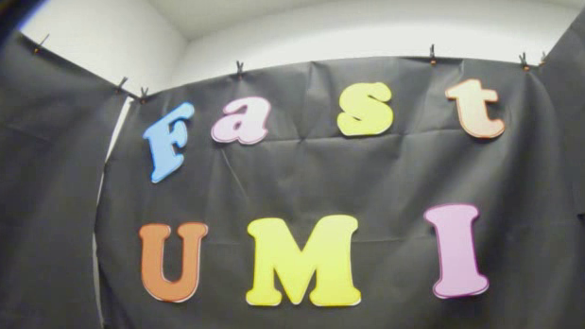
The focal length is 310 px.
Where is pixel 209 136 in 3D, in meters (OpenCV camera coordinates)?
(-0.327, -0.130, 1.142)

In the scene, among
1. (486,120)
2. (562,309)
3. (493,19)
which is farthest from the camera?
(493,19)

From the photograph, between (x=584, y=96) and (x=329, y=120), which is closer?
(x=584, y=96)

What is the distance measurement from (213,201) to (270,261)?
0.302m

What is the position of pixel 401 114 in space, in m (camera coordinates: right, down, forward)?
(0.366, -0.207, 1.014)

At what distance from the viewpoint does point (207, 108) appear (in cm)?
121.1

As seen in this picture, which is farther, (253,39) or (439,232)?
(253,39)

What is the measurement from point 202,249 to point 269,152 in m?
0.429

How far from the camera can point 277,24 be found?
1.579 meters

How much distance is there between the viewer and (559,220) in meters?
0.637

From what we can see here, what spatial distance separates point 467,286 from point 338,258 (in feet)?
1.274

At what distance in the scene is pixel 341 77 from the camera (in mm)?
1158

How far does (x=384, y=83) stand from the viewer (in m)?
1.096

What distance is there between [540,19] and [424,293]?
1.698 m

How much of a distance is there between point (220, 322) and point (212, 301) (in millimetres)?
82

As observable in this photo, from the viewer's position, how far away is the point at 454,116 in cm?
93.9

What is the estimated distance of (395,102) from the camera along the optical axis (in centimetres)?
104.3

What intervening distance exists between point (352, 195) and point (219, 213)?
0.445m

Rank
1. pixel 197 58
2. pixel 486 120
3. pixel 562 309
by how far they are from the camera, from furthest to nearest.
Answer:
pixel 197 58 > pixel 486 120 > pixel 562 309

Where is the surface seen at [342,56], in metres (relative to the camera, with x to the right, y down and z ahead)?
(0.175, -0.539, 1.247)

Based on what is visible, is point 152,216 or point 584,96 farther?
point 152,216

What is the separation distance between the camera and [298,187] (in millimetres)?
989

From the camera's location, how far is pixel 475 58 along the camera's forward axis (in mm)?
1056
